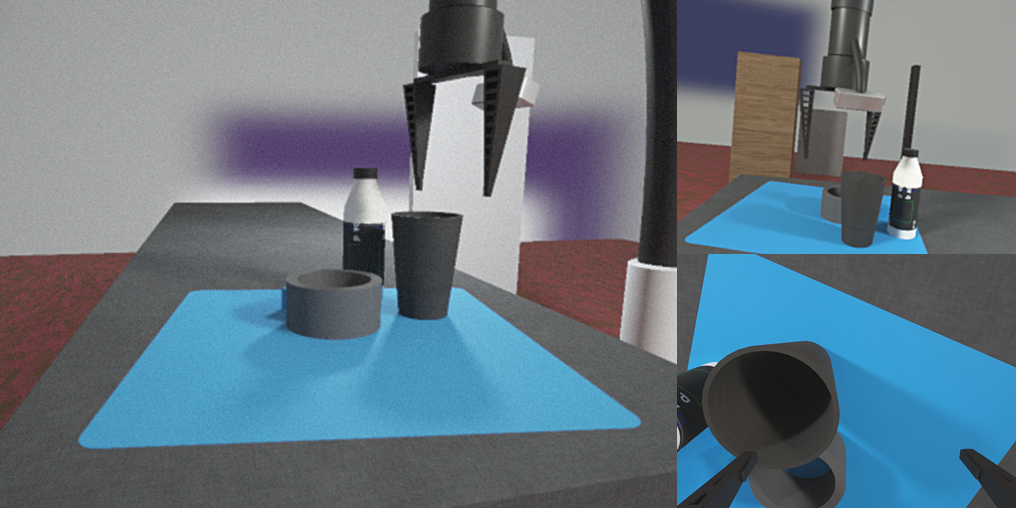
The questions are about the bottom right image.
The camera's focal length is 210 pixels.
Which sits closer to the camera, the cup at (773, 403) or the point at (954, 352), in this frame?
Answer: cup at (773, 403)
how far is the cup at (773, 403) from the point at (987, 401) in real life
[inches]
Answer: 8.9
Compare the depth of the point at (987, 401) and the point at (727, 445); which is closer to the camera?
Answer: point at (727, 445)
